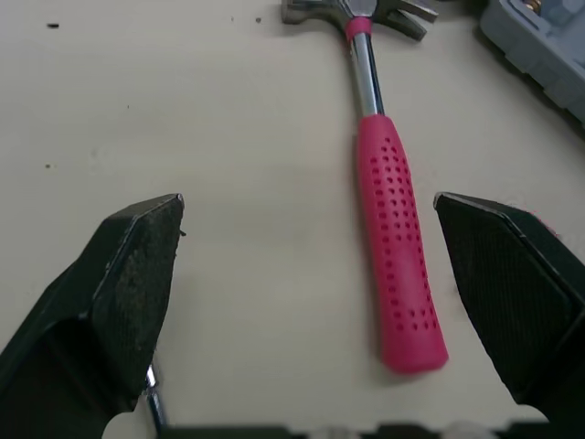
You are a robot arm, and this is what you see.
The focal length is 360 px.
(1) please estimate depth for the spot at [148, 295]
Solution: ~7.2 centimeters
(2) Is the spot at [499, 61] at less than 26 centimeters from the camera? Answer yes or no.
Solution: Yes
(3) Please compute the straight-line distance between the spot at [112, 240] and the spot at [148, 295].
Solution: ~1.4 centimeters
